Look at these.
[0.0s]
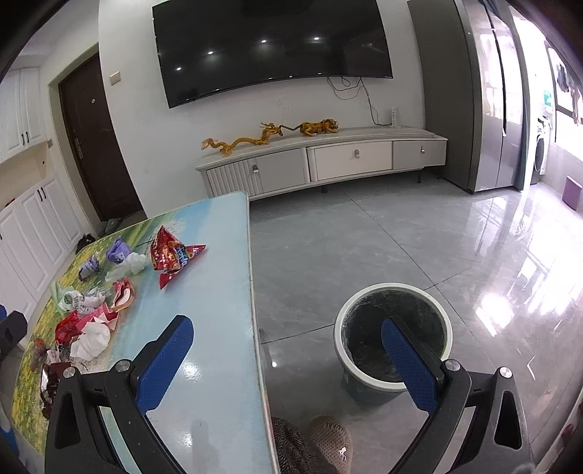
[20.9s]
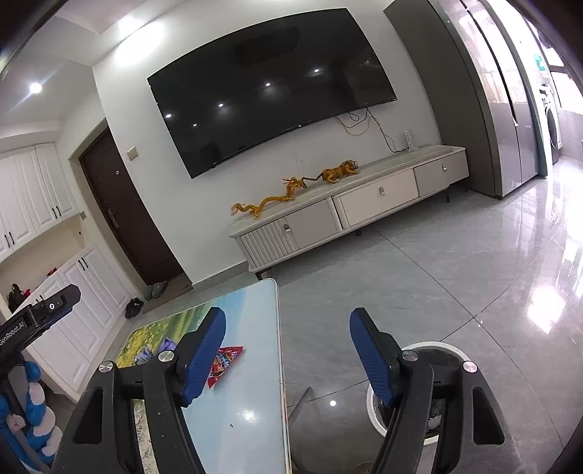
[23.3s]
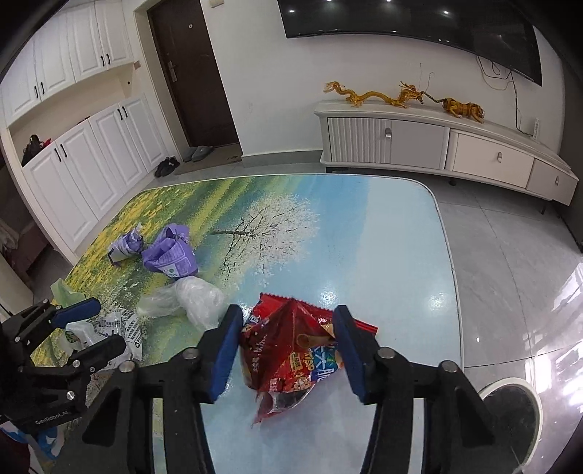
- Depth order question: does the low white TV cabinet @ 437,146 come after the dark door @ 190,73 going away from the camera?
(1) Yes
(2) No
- 2
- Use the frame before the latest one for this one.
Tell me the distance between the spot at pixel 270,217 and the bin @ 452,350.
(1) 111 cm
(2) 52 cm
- 1
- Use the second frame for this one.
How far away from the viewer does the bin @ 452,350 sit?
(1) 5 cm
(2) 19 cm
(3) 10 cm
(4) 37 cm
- 4
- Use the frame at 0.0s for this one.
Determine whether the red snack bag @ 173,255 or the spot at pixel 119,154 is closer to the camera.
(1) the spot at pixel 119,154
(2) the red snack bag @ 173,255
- 2
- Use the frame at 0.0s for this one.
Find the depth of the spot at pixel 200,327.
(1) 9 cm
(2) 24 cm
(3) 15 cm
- 2
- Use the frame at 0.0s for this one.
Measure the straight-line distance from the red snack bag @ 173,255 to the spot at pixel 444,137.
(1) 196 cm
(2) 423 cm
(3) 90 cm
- 1
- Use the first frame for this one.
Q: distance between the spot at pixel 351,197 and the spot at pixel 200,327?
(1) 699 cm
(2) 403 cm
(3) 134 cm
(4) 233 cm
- 3
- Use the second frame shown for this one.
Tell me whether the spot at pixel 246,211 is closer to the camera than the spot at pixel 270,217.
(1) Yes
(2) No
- 2
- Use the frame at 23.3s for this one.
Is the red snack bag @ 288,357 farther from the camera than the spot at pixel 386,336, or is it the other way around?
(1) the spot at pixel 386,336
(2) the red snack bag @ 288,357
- 1
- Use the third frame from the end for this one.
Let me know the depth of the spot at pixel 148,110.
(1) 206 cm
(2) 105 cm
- 2
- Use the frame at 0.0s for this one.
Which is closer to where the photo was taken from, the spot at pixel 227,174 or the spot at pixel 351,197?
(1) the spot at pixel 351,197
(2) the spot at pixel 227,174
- 2
